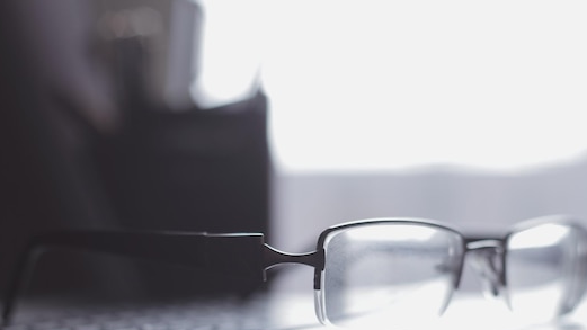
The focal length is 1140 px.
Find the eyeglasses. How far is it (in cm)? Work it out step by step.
Pixel: (368, 267)
Edge pixels: (21, 258), (585, 271)
Apparent size = √((585 - 21)² + (271 - 258)²) = 564 px
Physical size ≈ 17.4 cm
Depth = focal length · physical size / apparent size = 1140 · 17.4 / 564 = 35.2 cm
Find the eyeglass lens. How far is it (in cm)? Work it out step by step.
Pixel: (388, 275)
Edge pixels: (317, 292), (462, 257)
Apparent size = √((462 - 317)² + (292 - 257)²) = 149 px
Physical size ≈ 4.5 cm
Depth = focal length · physical size / apparent size = 1140 · 4.5 / 149 = 34.4 cm
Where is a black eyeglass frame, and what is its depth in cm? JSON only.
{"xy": [249, 252], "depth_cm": 30.0}
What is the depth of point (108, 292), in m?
0.50
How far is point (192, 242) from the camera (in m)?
0.30
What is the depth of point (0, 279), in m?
0.47
